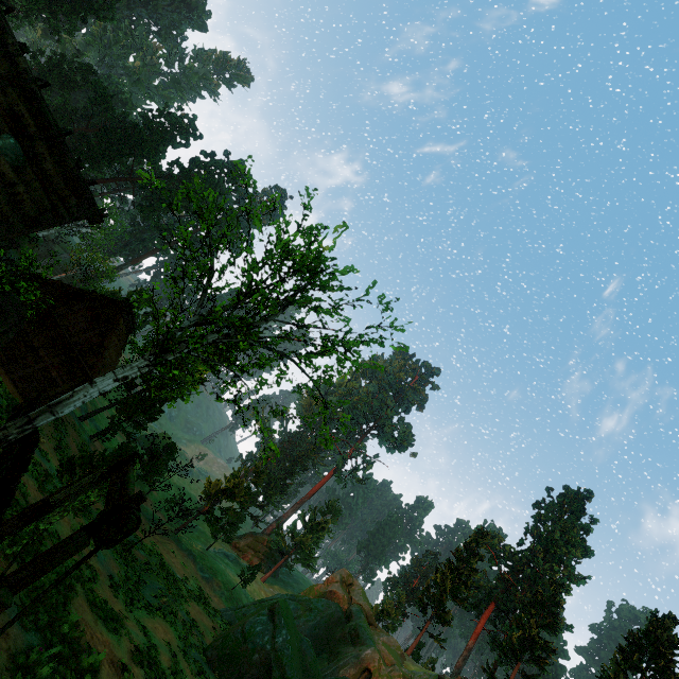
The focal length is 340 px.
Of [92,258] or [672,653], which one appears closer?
[672,653]

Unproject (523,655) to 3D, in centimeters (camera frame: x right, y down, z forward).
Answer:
(1854, 3178, 3419)

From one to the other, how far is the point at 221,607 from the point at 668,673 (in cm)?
3693

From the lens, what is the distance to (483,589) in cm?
4900

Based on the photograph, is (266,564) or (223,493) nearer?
(223,493)

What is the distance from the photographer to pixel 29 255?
61.3 ft

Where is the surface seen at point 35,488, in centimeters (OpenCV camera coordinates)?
(-1419, 696, 1585)

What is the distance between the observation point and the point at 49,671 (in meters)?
7.41

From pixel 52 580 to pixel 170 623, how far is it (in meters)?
11.5

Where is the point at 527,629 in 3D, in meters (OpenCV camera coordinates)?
(18.98, 29.25, 34.22)

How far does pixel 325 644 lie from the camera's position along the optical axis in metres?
30.7

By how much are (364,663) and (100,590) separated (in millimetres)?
23751

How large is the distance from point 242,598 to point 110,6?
8588cm

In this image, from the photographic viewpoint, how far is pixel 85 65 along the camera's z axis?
56.6 metres

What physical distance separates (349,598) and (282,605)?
16.9m

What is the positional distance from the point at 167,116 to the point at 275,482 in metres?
71.2

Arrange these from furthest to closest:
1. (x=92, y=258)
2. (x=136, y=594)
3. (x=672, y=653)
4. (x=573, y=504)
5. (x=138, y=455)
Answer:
(x=573, y=504) → (x=92, y=258) → (x=672, y=653) → (x=136, y=594) → (x=138, y=455)

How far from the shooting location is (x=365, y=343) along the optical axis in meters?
16.2

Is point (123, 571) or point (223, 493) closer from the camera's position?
point (123, 571)

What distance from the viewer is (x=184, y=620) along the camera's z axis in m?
20.9

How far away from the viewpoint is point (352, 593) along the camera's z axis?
123ft

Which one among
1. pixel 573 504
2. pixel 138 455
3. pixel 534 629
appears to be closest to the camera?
pixel 138 455

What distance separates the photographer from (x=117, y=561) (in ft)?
64.5
